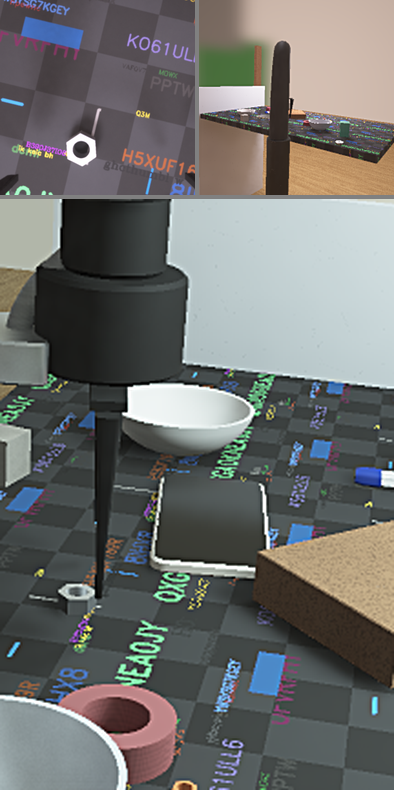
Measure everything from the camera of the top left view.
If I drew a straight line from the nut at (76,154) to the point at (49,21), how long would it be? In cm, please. 9.9 cm.
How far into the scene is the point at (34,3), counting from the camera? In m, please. 0.131 m.
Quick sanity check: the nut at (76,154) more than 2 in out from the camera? Yes.
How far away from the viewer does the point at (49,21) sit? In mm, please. 132 mm.
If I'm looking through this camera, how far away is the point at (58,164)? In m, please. 0.134 m.
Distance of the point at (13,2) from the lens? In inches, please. 5.2 in.
